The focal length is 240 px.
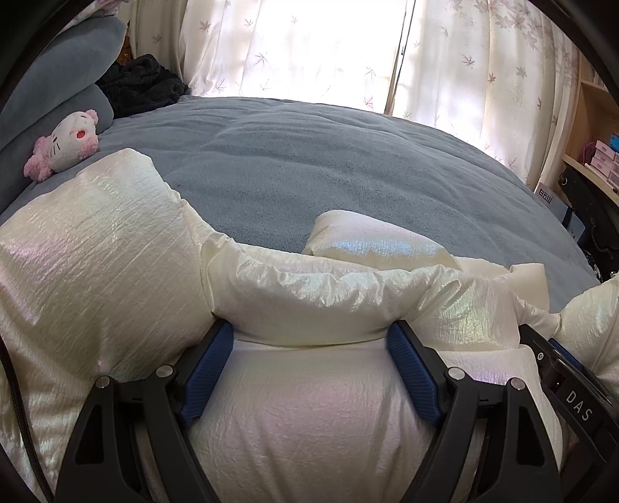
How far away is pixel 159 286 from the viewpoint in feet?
0.267

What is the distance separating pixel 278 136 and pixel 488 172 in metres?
0.567

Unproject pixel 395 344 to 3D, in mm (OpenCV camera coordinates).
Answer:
(39, 37, 97)

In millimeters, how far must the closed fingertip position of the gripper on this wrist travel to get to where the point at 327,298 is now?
38

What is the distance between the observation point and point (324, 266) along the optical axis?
111 mm

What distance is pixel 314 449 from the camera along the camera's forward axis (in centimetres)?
6.6

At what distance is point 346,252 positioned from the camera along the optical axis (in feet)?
0.412

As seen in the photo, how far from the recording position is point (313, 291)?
0.099m

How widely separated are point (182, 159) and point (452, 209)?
38.9 cm

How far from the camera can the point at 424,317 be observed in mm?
108

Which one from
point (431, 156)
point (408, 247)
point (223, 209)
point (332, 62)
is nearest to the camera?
point (408, 247)

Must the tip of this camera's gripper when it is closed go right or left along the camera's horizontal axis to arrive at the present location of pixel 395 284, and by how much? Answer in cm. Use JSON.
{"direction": "right", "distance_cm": 4.0}

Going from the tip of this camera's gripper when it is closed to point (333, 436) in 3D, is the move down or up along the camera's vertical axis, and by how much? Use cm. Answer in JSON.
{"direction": "down", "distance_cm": 2.9}

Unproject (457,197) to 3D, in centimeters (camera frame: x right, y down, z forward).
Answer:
(23.2, -9.7, 30.6)

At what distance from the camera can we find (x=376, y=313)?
10.2 cm

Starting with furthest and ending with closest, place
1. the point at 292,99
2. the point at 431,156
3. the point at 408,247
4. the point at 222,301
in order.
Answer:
the point at 292,99, the point at 431,156, the point at 408,247, the point at 222,301

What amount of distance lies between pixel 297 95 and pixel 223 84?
1.245 feet

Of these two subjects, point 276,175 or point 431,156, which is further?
point 431,156

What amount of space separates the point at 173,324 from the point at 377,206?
0.225 meters

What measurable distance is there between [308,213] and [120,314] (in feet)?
0.595

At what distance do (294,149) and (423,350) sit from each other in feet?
1.090

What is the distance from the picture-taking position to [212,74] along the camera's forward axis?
81.3cm

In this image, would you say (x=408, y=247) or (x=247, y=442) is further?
(x=408, y=247)

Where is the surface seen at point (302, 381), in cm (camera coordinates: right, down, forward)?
(-0.2, 4.9, 8.8)

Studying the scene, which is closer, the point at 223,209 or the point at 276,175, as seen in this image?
the point at 223,209

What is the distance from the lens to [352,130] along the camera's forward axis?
442mm

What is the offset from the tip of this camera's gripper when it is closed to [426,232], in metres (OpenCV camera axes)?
(0.123, -0.064, 0.094)
